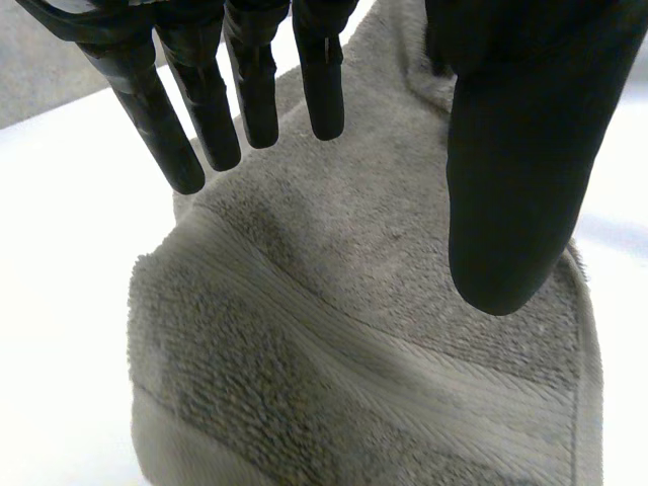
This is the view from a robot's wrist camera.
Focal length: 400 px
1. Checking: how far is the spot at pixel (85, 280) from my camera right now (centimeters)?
Depth: 41.7 cm.
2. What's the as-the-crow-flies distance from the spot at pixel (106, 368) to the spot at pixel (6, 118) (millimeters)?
Approximately 542 mm.
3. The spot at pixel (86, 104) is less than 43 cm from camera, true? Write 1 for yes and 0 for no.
0
